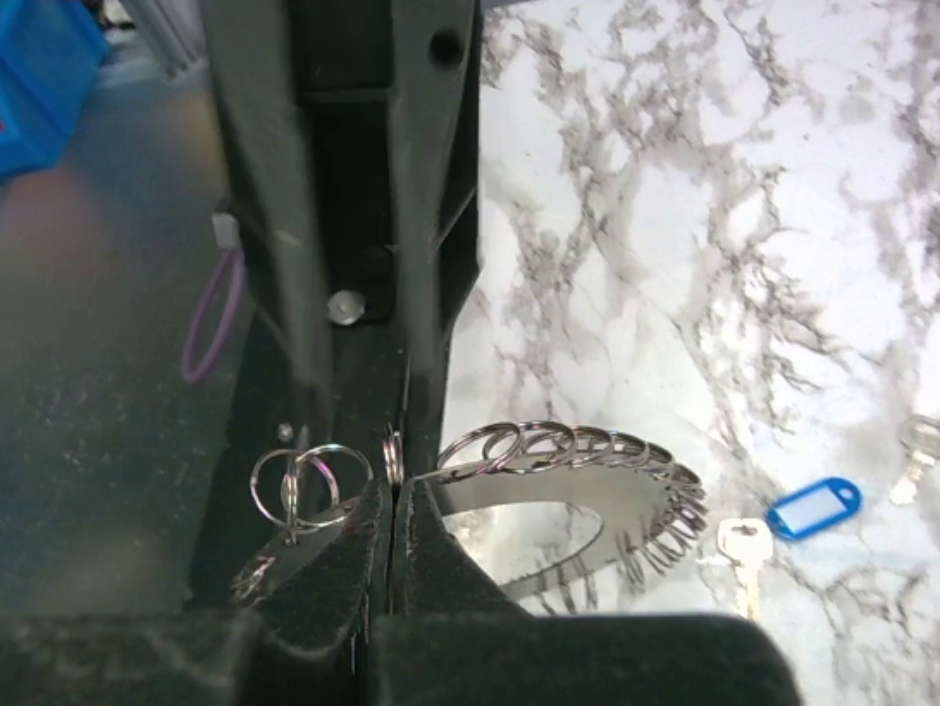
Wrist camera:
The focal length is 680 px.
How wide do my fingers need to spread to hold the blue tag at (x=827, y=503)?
Side to side, the width of the blue tag at (x=827, y=503) is about 0.9in.
